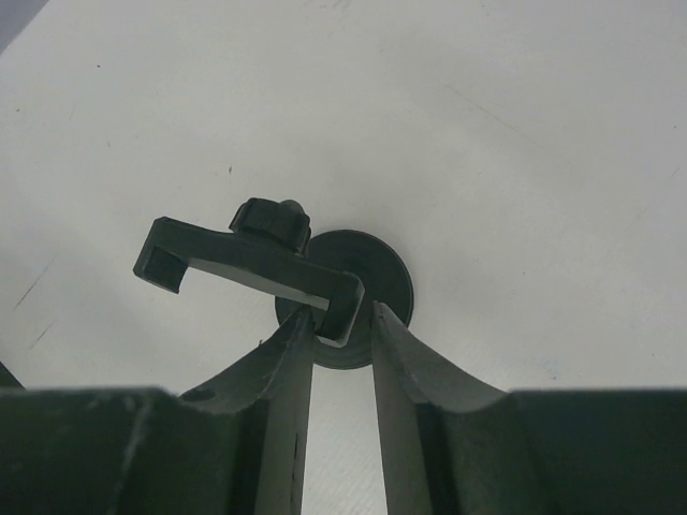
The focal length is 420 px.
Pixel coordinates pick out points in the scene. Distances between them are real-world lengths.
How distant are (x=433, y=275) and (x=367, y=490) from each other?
0.174 meters

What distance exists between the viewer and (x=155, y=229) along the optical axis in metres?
0.146

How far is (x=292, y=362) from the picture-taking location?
0.312 ft

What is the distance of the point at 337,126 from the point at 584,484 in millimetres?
366

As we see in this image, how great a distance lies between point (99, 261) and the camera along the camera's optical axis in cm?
38.1

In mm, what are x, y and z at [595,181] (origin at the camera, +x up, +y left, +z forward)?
(65, -199, 330)

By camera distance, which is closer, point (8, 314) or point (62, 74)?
point (8, 314)

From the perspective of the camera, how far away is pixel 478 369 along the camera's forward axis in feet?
1.052

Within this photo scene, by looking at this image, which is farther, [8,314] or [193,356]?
[8,314]

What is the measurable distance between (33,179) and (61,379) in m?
0.195

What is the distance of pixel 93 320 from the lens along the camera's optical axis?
1.222 ft

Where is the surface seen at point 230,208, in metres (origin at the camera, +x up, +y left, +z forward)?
(0.048, 0.101, 0.370)

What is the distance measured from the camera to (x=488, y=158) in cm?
34.4

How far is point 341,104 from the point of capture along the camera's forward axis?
1.215 feet

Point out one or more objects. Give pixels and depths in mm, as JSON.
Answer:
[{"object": "phone stand", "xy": [238, 264], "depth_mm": 141}]

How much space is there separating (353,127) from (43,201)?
1.003 feet

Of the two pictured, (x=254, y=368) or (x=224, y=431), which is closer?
(x=224, y=431)

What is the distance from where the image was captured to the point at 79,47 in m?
0.421
